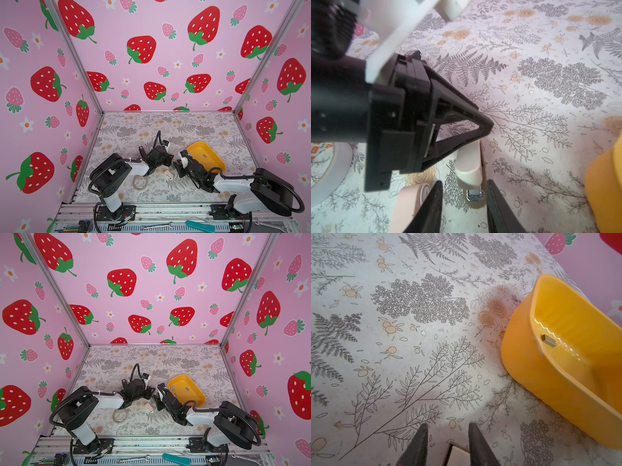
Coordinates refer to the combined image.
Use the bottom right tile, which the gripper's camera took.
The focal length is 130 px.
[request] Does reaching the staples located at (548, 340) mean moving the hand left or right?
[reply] Right.
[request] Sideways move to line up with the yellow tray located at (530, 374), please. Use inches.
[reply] Right by 3.6 inches.
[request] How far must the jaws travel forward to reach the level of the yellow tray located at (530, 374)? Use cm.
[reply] 5.8 centimeters.
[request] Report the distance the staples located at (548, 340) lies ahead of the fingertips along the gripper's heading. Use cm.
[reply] 14.6 centimeters.
